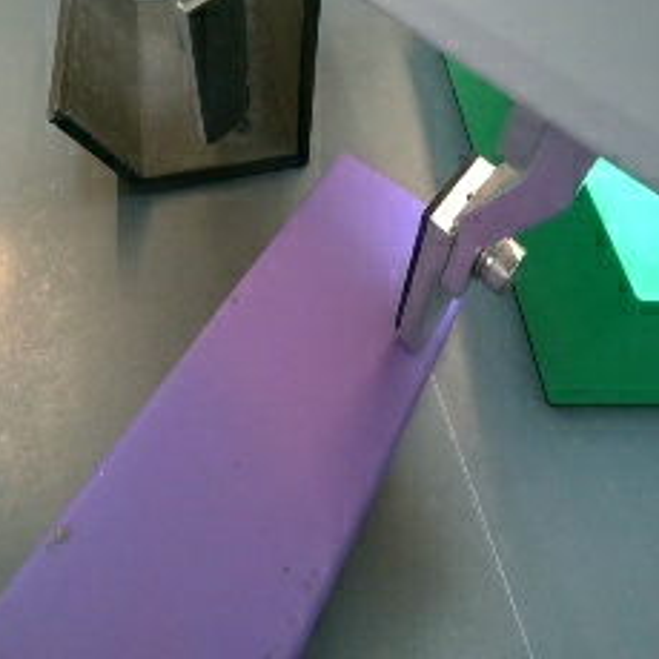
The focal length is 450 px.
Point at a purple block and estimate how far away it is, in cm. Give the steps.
Location: (222, 522)
Opposite edges: (153, 396), (348, 545)
Size in pixels = sqrt((348 - 153)**2 + (545 - 396)**2) = 245 px
Actual size ~ 6.2 cm
Depth = focal length * actual size / size in pixels = 450 * 6.2 / 245 = 11.4 cm
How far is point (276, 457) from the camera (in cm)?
11.3
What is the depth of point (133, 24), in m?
0.249
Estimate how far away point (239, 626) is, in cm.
9.5
